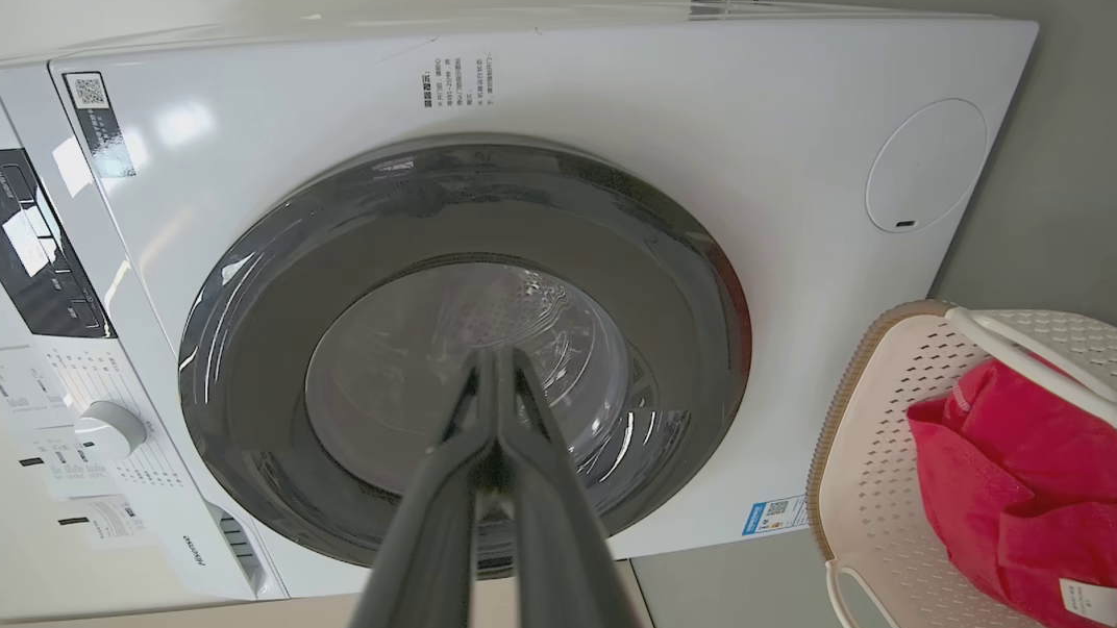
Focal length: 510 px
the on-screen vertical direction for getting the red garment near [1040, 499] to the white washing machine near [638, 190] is up
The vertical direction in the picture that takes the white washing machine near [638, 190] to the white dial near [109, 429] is down.
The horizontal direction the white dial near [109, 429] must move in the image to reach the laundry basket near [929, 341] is right.
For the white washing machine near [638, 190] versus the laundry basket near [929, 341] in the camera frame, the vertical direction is up.
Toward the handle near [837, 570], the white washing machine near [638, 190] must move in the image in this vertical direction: down.
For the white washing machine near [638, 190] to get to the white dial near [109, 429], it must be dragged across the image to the left.
